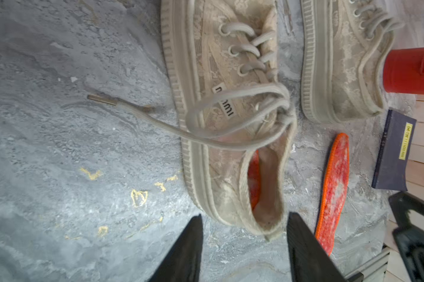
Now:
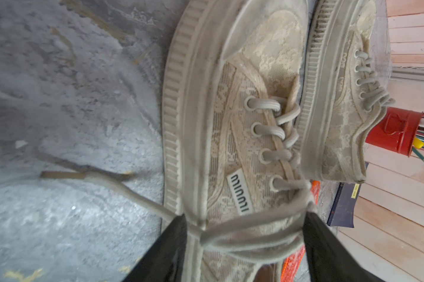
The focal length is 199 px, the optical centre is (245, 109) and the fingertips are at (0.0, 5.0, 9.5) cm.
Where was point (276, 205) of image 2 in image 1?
[254, 104]
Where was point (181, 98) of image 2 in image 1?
[172, 37]
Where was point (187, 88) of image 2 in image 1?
[173, 27]
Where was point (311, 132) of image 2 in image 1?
[317, 75]
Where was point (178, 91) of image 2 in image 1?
[169, 32]
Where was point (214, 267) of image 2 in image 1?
[217, 167]
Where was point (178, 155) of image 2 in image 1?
[179, 85]
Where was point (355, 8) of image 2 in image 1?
out of view
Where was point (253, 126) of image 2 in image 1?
[229, 48]
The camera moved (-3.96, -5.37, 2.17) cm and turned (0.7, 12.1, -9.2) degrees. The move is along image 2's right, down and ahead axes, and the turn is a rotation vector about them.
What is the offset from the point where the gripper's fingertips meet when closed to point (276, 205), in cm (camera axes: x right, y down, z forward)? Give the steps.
Match in image 1: (254, 104)
Lens distortion: small
Without the rotation = (254, 104) rotated by (-0.7, -12.1, 9.2) degrees = (212, 104)
Parallax in y = 104 − 205 = -101 px
Pixels from centre = 104 − 109 = -5 px
Depth = (focal length × move down − pixels from centre × move ahead) / parallax = (199 × (-5.37) − (-5) × 2.17) / (-101) = (-1068.63 − (-10.85)) / (-101) = -1057.78 / (-101) = 10.5 cm
Right of the camera ≈ 1.6 cm
Down from the camera ≈ 4.7 cm
From the fingertips = (right, down, depth) − fingertips = (1.6, 4.7, 10.5) − (0.0, 5.0, 9.5) = (1.6, -0.3, 1.0) cm
Between the fingers? maybe
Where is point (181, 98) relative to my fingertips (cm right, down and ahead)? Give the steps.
Match in image 1: (172, 37)
Lens distortion: small
Without the rotation = (172, 37) rotated by (-0.7, -12.1, 9.2) degrees = (134, 17)
Parallax in y = 17 − 98 = -81 px
Pixels from centre = 17 − 109 = -92 px
Depth = (focal length × move down − pixels from centre × move ahead) / parallax = (199 × (-5.37) − (-92) × 2.17) / (-81) = (-1068.63 − (-199.64)) / (-81) = -868.99 / (-81) = 10.7 cm
Right of the camera = (x − centre x) × depth / focal length = (181 − 245) × 10.7 / 199 = -3.4 cm
Down from the camera = (y − centre y) × depth / focal length = (98 − 109) × 10.7 / 199 = -0.6 cm
From the fingertips = (right, down, depth) − fingertips = (-3.4, -0.6, 10.7) − (0.0, 5.0, 9.5) = (-3.4, -5.6, 1.2) cm
Between the fingers? no
